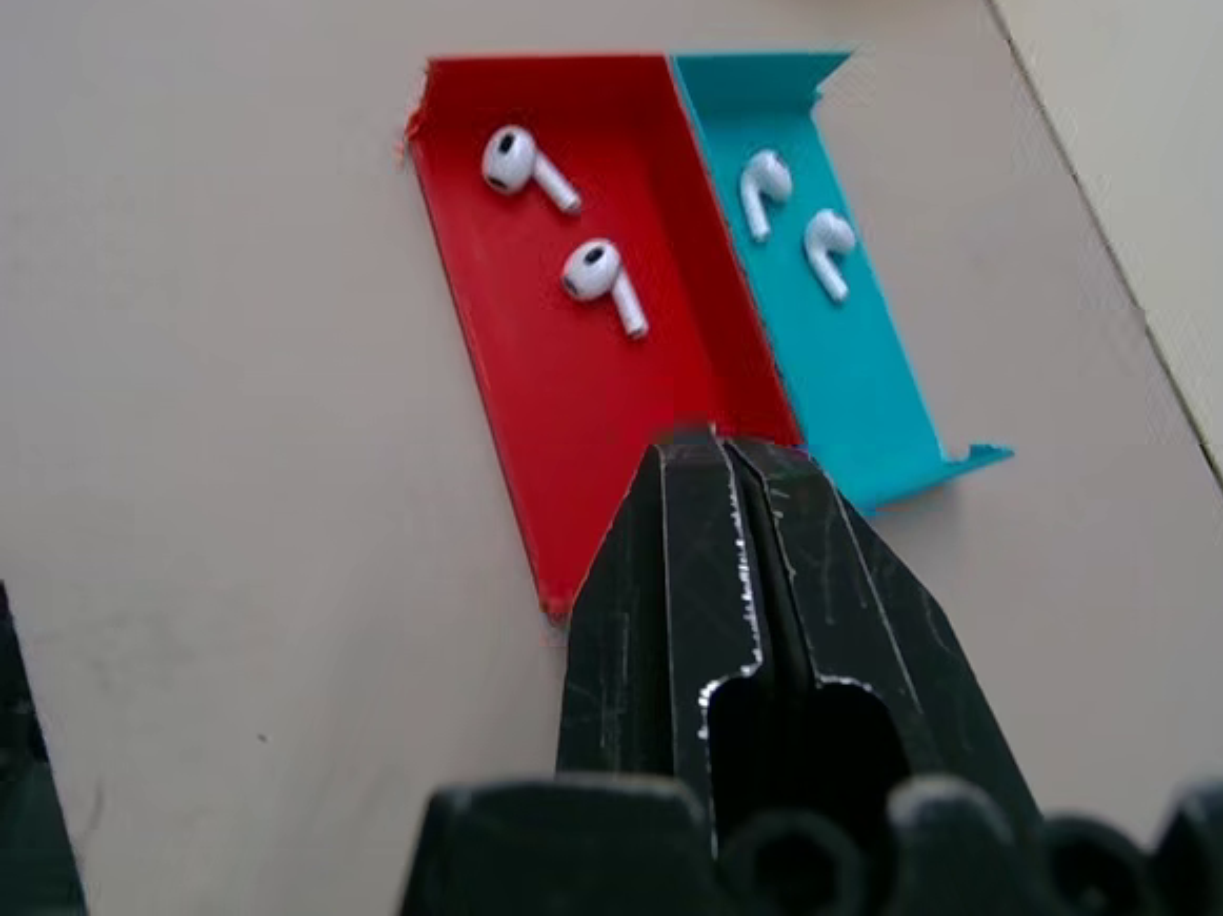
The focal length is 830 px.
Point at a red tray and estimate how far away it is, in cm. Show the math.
Location: (577, 399)
Edge pixels: (469, 346), (737, 268)
Size in pixels = √((737 − 469)² + (346 − 268)²) = 279 px
Physical size ≈ 7.9 cm
Depth = focal length × physical size / size in pixels = 830 × 7.9 / 279 = 23.5 cm
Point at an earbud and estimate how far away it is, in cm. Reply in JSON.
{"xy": [512, 158], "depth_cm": 23.3}
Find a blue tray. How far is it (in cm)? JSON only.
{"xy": [845, 367], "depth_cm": 27.2}
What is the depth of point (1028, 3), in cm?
39.2
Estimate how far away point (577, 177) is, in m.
0.25
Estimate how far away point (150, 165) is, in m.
0.21
